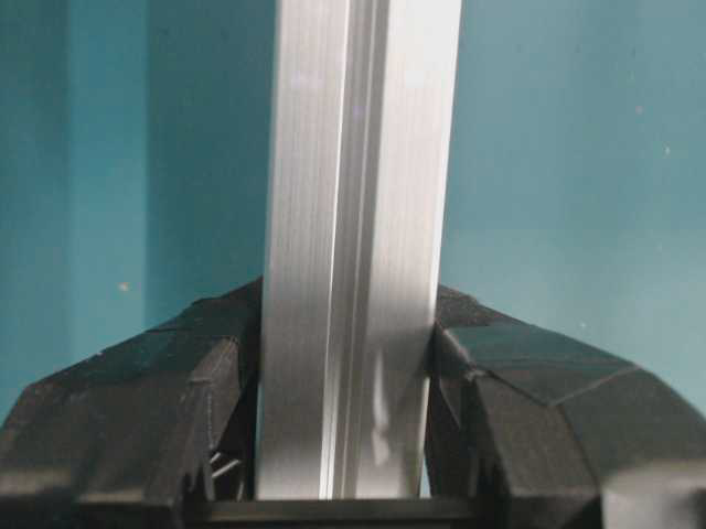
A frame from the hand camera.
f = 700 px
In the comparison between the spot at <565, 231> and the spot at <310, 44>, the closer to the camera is the spot at <310, 44>.
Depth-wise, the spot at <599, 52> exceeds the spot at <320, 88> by 11.4 cm.
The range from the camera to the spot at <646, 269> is 23.8 cm.
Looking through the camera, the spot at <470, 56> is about 22.5 cm away.
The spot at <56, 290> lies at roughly 23.2 cm from the camera.
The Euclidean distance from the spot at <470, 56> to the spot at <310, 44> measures 12.7 cm.
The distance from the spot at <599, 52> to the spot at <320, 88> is 14.9 cm.
